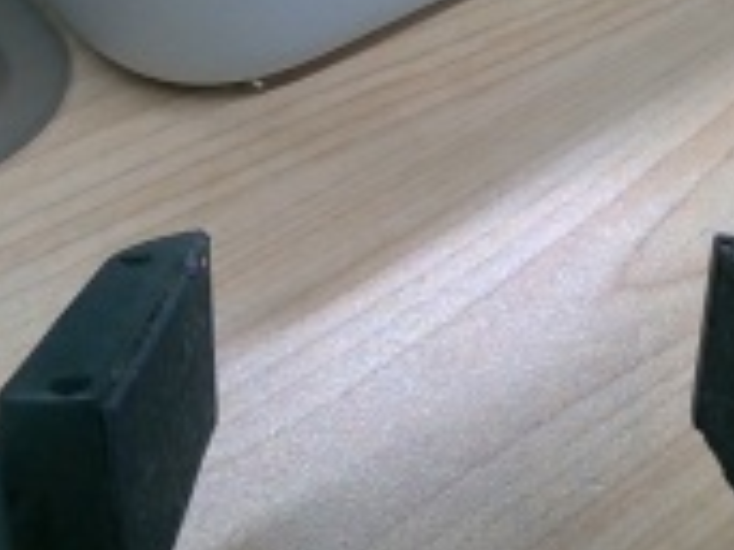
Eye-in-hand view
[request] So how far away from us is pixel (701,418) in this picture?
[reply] 10.5 centimetres.
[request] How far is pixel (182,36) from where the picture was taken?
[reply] 15.0 centimetres.
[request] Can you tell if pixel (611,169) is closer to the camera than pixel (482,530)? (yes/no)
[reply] No.
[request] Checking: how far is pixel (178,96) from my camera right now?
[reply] 16.4 centimetres.
